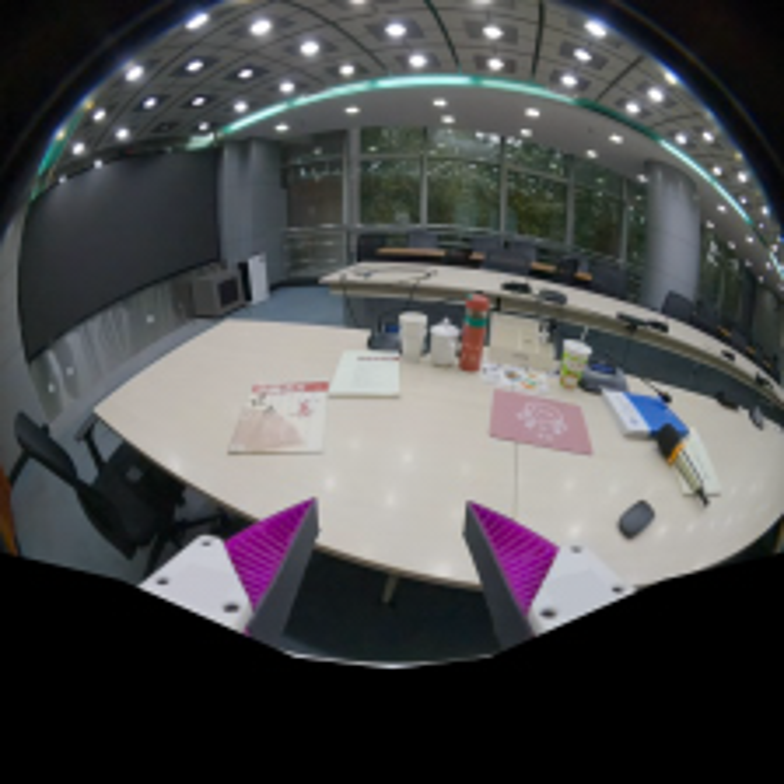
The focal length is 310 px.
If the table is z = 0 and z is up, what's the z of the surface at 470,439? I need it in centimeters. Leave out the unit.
0.0
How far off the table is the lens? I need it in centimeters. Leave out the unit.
42.4
